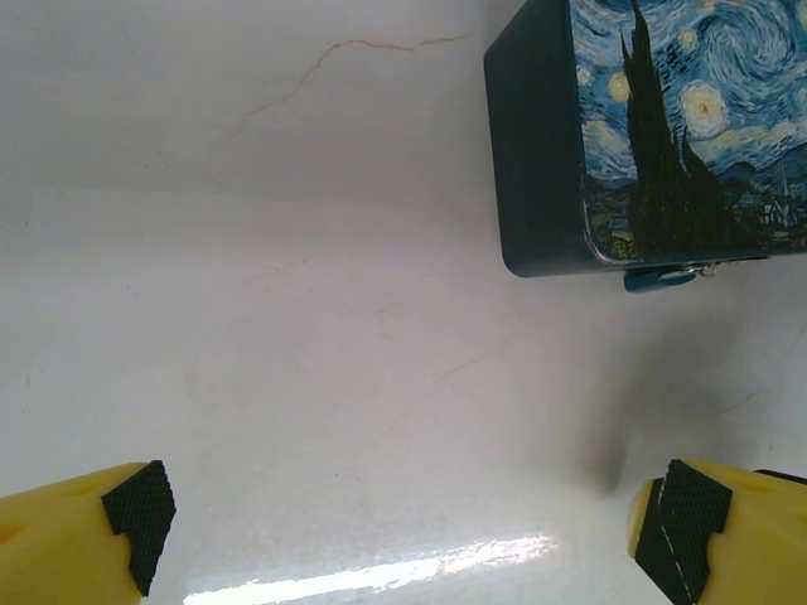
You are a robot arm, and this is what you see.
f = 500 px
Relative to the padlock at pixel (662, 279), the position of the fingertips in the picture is lower.
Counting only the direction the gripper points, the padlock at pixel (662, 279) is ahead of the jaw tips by 16.7 cm.
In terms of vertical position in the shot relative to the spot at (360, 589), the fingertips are further up.
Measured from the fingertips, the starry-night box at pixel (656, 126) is 17.3 cm away.
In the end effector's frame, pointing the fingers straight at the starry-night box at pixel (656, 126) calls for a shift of 9.6 cm to the right and 5.0 cm up.
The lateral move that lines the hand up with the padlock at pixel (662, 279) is 13.1 cm to the right.
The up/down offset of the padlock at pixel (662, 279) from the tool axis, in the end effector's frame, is 2.8 cm down.
